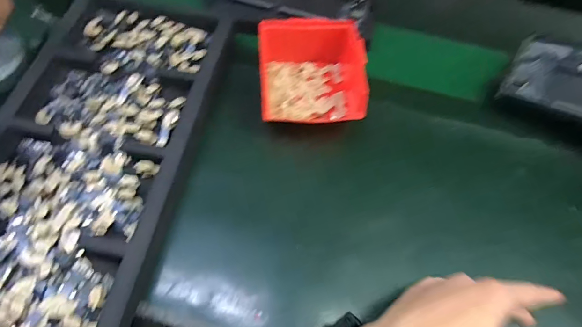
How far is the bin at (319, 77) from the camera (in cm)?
44.8
